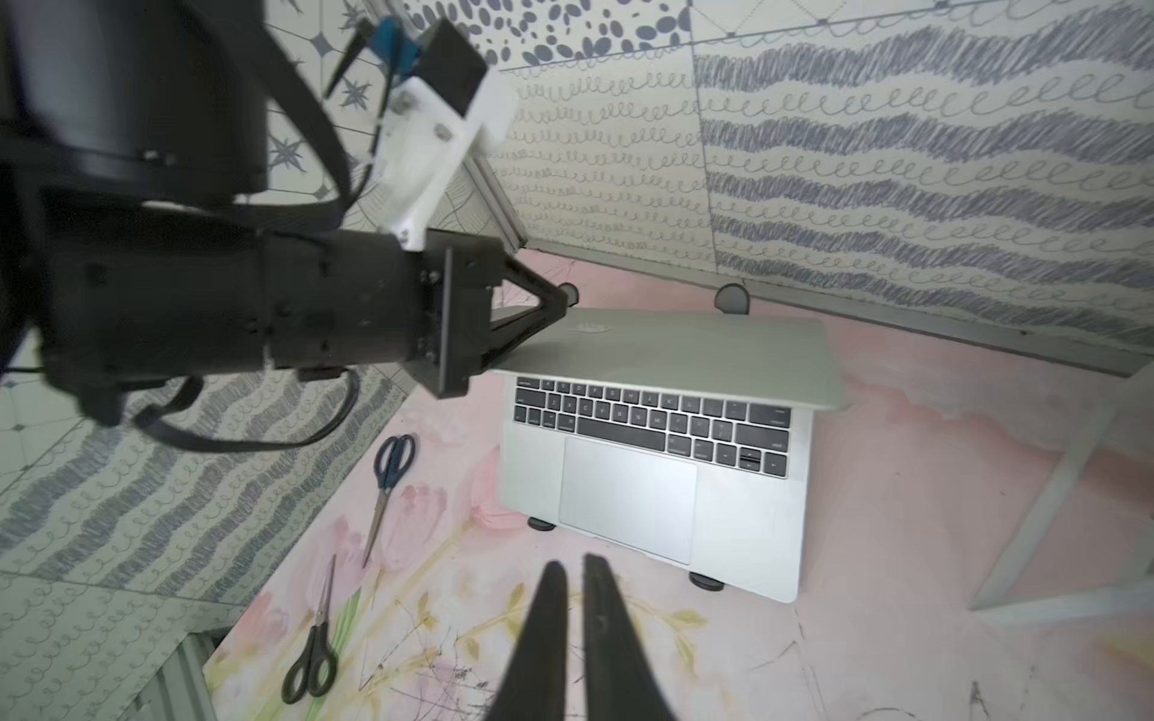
Input: Before I do anything, I need to know how wide the trackpad at column 627, row 491 is. (in centimeters) Leave out the unit.
Output: 8.6
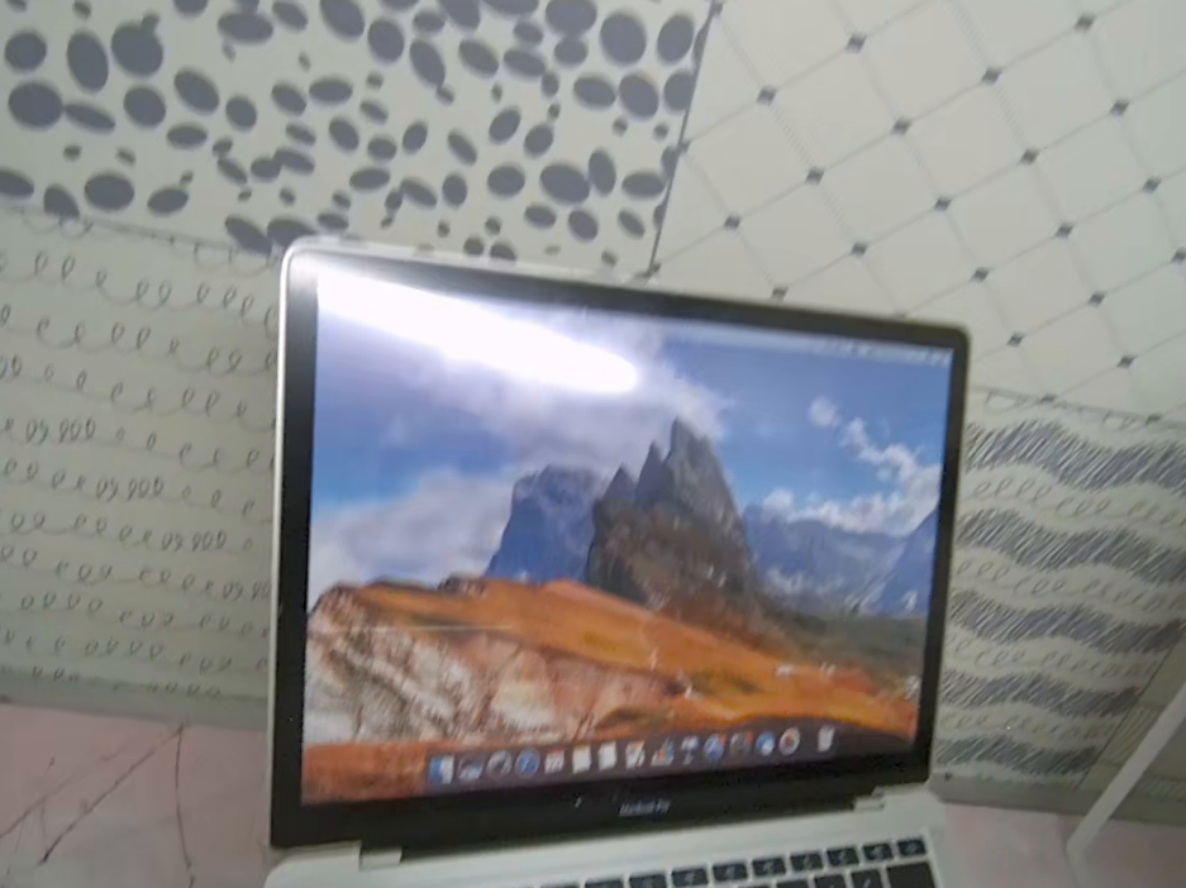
Input: Before I do anything, I need to know how wide the laptop lid at column 619, row 496 is. (in centimeters) Leave out the unit.
Output: 20.6
